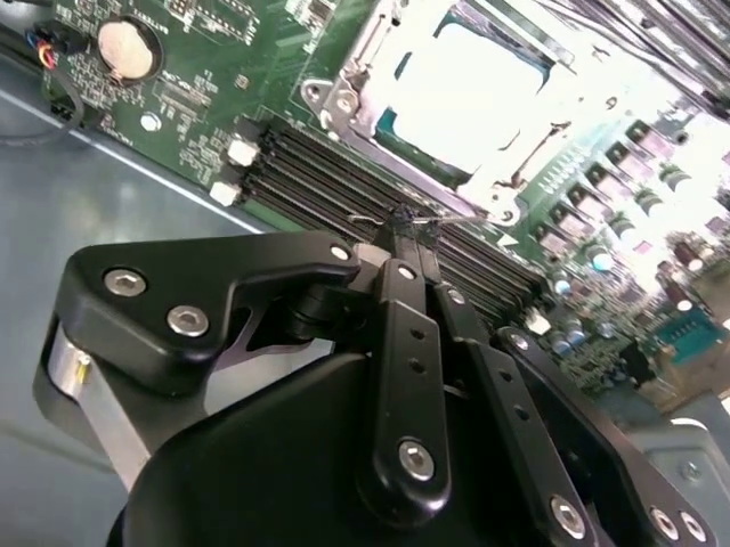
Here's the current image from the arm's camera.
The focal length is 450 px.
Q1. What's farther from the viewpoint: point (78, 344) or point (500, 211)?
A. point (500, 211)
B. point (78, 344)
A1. A. point (500, 211)

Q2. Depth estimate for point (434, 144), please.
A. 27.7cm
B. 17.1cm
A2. B. 17.1cm

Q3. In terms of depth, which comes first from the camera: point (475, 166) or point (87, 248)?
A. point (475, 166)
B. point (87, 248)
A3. B. point (87, 248)

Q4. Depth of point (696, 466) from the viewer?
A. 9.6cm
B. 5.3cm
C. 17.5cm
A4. C. 17.5cm

